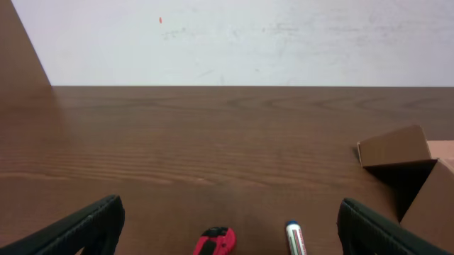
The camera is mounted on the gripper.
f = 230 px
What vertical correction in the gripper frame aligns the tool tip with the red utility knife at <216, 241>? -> You'd move 5.6 in down.
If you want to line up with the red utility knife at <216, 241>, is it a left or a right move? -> Hmm, left.
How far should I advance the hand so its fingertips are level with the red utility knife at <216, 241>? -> It's 3.7 in.
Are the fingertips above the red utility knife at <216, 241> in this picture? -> Yes.
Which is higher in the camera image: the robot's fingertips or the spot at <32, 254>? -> The robot's fingertips are higher in the camera image.
